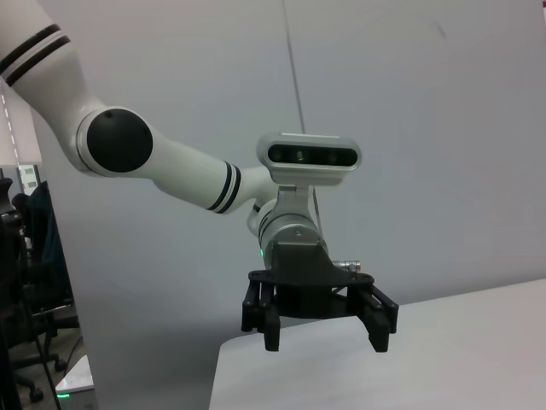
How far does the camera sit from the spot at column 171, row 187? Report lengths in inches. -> Looks like 20.5 inches.
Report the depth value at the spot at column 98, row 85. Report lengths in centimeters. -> 79.7 centimeters, roughly.
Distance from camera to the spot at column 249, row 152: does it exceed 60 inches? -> Nope
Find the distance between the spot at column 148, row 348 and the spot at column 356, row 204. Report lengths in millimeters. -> Approximately 415 millimeters.
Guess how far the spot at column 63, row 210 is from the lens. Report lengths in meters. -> It's 0.811 meters away.
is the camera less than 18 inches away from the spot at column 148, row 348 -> Nope
